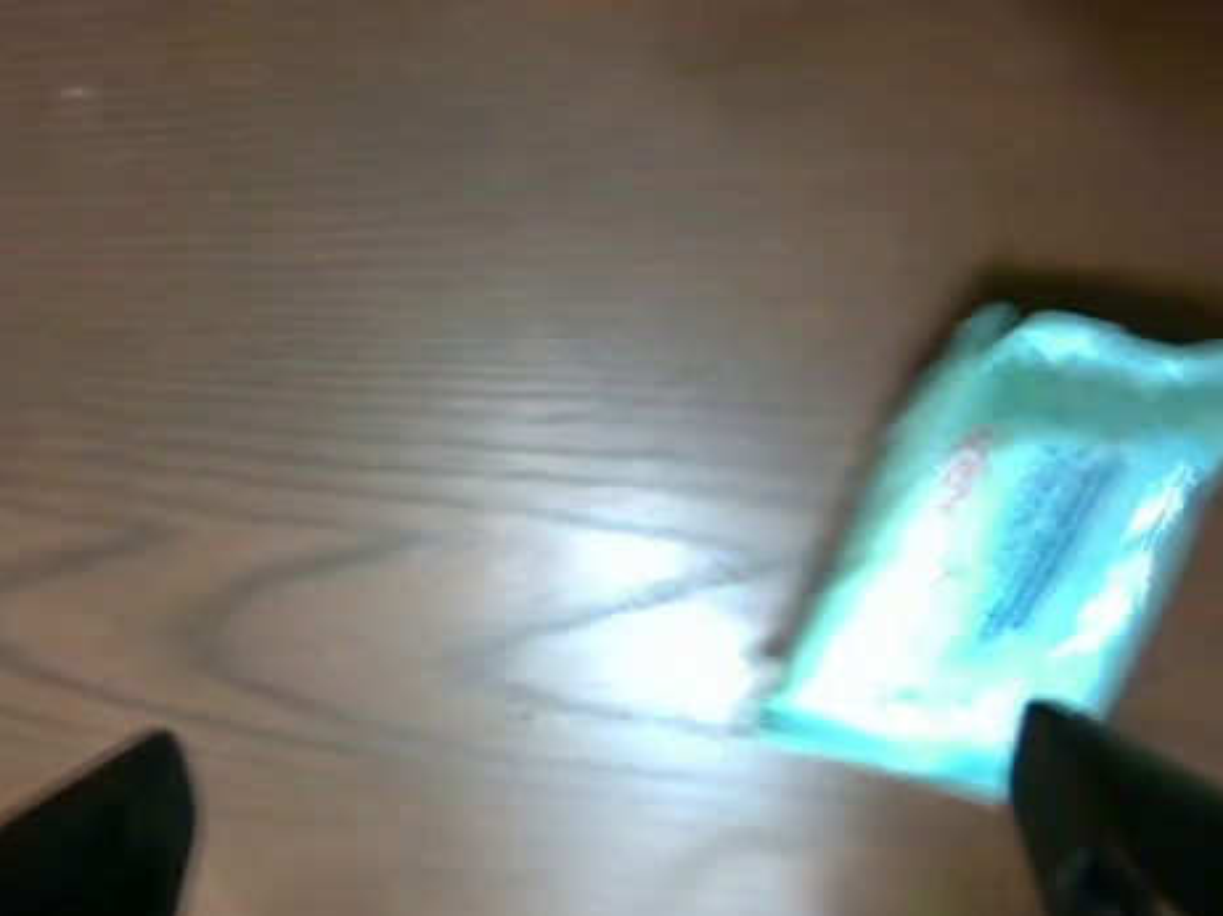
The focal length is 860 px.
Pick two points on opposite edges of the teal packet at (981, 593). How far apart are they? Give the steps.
Actual size ≈ 12.5 cm
Edge pixels: (872, 766), (1144, 339)
Size in the image = √((1144 − 872)² + (766 − 339)²) = 506 px
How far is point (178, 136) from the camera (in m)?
0.220
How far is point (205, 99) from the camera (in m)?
0.215
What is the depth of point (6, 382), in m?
0.260
